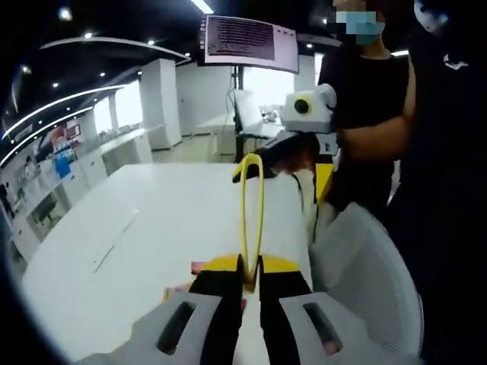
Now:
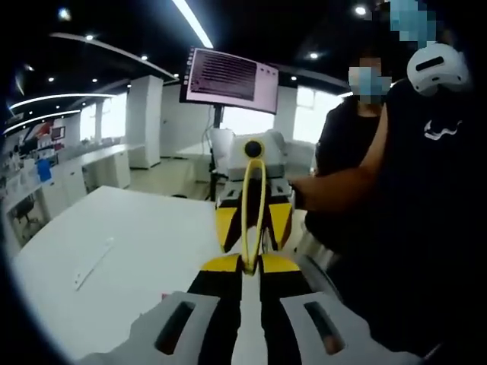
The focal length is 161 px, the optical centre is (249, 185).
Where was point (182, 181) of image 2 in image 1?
[206, 155]
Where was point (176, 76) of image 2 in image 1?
[188, 55]
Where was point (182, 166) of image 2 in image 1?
[205, 141]
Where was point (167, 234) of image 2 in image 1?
[196, 198]
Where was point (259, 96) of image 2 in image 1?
[279, 56]
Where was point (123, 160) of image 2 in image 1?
[144, 142]
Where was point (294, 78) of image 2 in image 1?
[309, 46]
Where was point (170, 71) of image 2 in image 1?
[181, 52]
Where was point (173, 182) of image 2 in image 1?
[197, 156]
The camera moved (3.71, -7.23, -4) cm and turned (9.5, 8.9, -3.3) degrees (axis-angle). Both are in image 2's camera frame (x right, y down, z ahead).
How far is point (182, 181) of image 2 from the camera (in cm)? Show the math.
Same point in image 1: (206, 155)
Lens distortion: small
With the camera's turn undone = (206, 155) rotated by (-9.5, -8.9, 3.3) degrees = (180, 178)
Parallax in y = 178 - 181 = -3 px, too small to triangulate
Depth by eye ≈ 311.8 cm
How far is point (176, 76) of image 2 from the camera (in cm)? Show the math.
Same point in image 1: (188, 55)
Lens distortion: too large to triangulate
Depth by eye ≈ 327.9 cm
